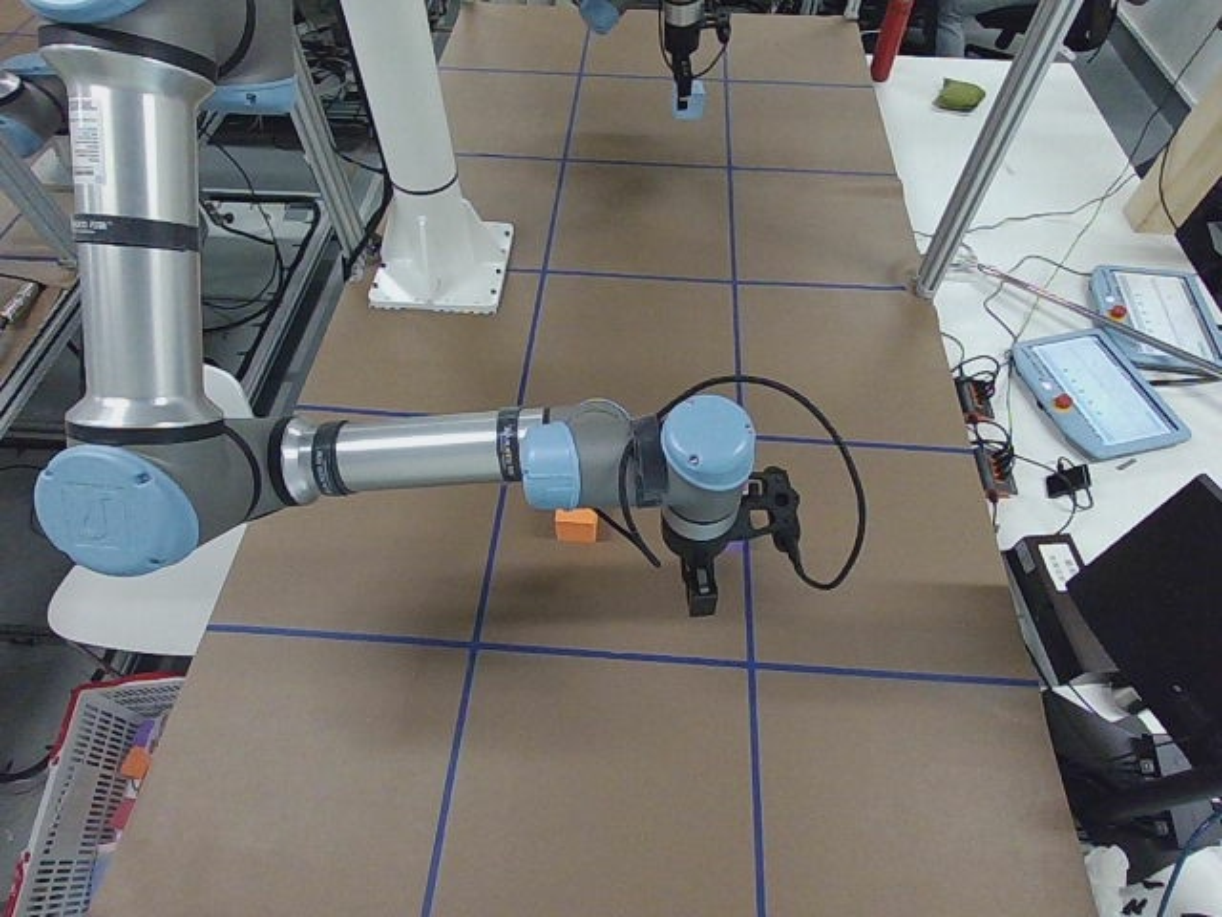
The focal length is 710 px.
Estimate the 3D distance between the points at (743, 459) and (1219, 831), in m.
0.973
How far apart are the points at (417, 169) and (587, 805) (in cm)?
104.0
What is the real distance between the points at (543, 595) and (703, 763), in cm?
32.5
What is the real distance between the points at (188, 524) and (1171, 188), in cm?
205.4
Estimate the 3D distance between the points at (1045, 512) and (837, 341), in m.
0.480
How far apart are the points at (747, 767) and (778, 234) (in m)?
1.109
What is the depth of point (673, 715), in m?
0.963
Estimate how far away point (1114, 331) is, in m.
1.475
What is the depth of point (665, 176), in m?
1.682
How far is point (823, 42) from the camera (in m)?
2.056
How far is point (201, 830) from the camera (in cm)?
88.7
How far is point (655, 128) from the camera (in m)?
1.785
